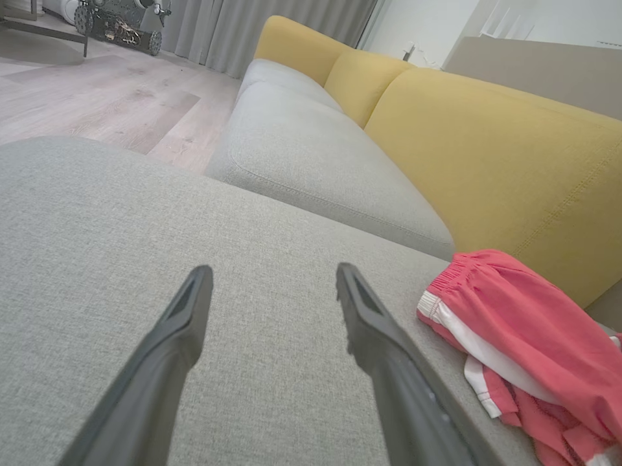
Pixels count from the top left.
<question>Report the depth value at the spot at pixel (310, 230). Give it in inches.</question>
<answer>15.2</answer>
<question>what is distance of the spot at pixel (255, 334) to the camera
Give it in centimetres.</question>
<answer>21.4</answer>
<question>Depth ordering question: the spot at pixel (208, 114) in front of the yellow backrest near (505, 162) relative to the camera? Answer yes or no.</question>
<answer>no</answer>
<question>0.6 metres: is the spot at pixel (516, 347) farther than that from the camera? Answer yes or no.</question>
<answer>no</answer>
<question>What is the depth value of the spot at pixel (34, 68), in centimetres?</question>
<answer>136.8</answer>
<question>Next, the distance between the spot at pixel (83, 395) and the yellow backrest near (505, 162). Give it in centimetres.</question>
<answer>85.6</answer>
